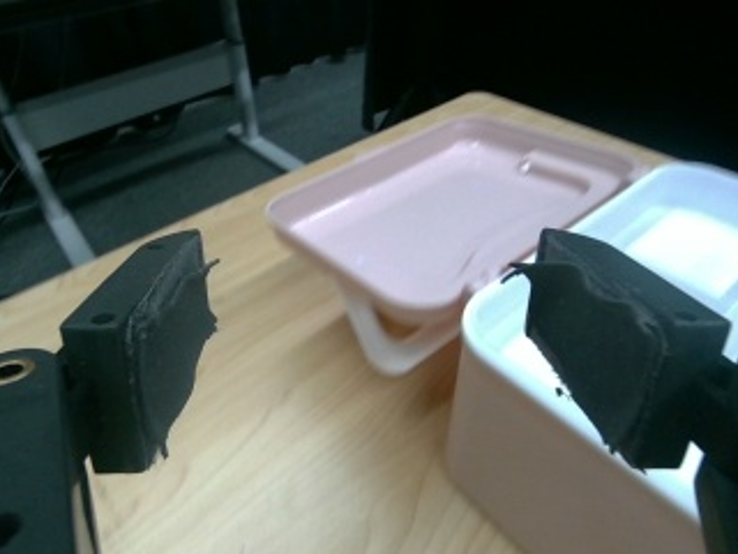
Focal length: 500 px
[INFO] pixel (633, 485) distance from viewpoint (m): 0.18
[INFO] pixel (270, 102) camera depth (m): 2.23
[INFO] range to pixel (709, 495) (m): 0.07
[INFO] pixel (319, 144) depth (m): 1.94
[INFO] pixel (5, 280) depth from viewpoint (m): 1.40
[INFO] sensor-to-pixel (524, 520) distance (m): 0.25
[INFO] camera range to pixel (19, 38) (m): 1.59
